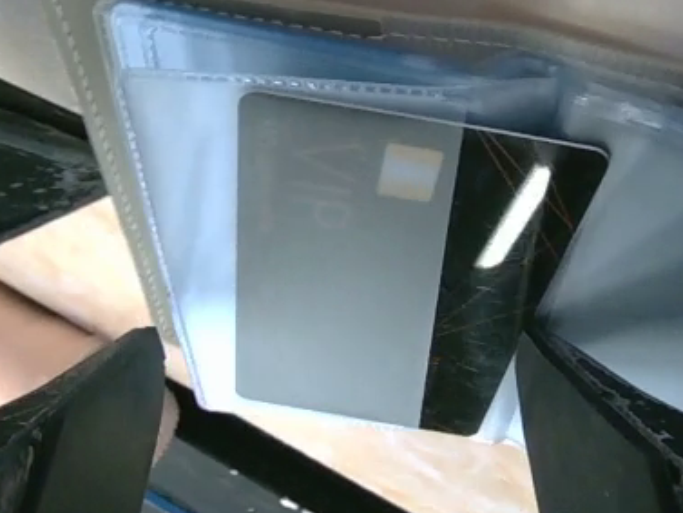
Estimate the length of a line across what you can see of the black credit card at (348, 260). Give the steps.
Real size ≈ 5.6 cm
Edges: (238, 242), (542, 293)
Apparent size = √((542 - 238)² + (293 - 242)²) = 308 px
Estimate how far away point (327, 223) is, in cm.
13.6
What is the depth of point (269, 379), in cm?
17.1
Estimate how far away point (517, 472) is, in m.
0.19
